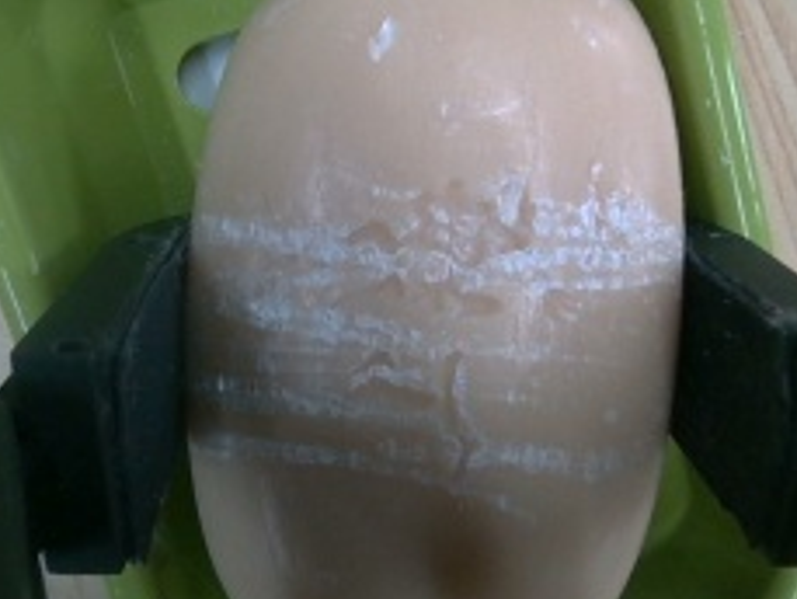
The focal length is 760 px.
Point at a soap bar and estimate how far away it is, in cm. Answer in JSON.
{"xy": [436, 224], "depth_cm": 7.3}
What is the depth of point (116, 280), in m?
0.08
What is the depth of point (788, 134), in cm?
13.1
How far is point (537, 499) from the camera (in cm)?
7.8
